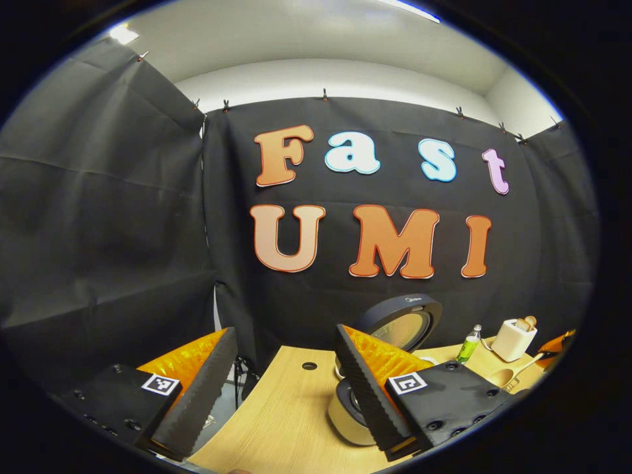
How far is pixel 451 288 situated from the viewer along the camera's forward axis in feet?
2.585

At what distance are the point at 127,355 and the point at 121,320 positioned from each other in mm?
134

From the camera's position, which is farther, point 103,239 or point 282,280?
point 282,280

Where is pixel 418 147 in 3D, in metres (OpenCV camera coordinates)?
(0.491, -0.459, 0.815)

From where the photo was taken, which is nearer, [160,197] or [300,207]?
[160,197]

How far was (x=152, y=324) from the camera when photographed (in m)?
0.475

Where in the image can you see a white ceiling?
(288,33)

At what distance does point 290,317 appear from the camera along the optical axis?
35.46 inches

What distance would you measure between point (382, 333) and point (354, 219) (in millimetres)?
548

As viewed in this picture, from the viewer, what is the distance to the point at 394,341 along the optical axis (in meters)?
0.407

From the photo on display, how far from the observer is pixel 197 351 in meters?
0.094

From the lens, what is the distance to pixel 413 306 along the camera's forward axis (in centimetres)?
33.5

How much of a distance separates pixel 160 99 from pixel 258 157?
56.8cm

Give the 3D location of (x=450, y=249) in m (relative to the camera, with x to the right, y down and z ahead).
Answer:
(0.599, 0.057, 0.793)

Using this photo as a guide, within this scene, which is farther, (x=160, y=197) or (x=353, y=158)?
(x=353, y=158)

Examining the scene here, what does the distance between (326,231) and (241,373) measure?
1.154 m

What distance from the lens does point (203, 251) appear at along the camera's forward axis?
2.916ft

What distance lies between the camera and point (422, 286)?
0.801 m
